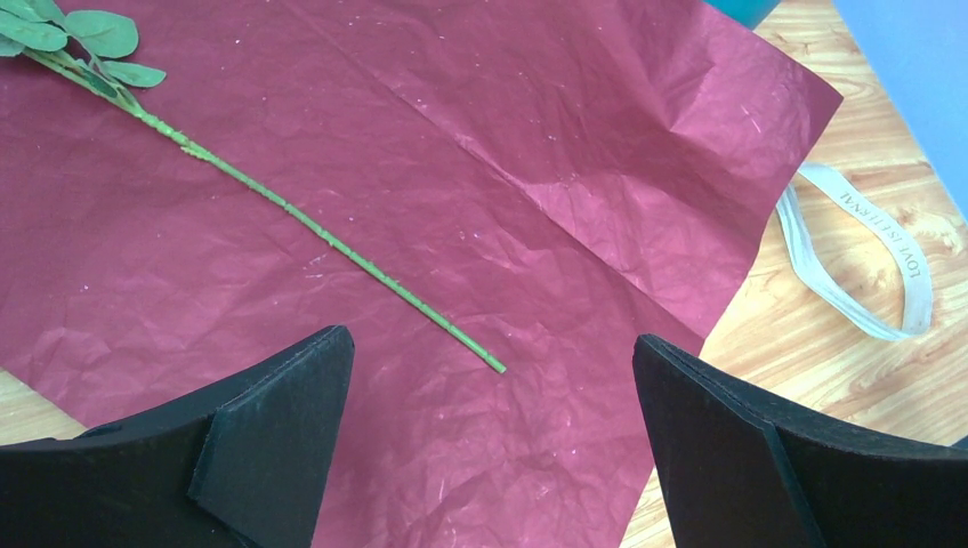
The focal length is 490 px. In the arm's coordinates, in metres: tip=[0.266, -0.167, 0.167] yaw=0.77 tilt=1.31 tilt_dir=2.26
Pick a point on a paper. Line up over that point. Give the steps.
Paper: at (546, 148)
Going straight down, the gripper lands at: (409, 414)
Offset right in the picture ≈ 0.086 m
Offset up in the picture ≈ 0.205 m
Picture right, in the arm's axes = (cos(yaw), sin(yaw)) = (cos(0.77), sin(0.77)) = (0.718, 0.696)
Picture up, in the arm's axes = (-sin(yaw), cos(yaw)) = (-0.696, 0.718)
Move = offset right × picture right + offset up × picture up = 0.086 × (0.718, 0.696) + 0.205 × (-0.696, 0.718) = (-0.081, 0.207) m
Target = tip + move = (0.266, -0.167) + (-0.081, 0.207) = (0.185, 0.040) m
Length of the move = √((-0.081)² + 0.207²) = 0.222 m
Lined up to begin with (within 0.02 m)? 0.222 ≥ 0.02, so no
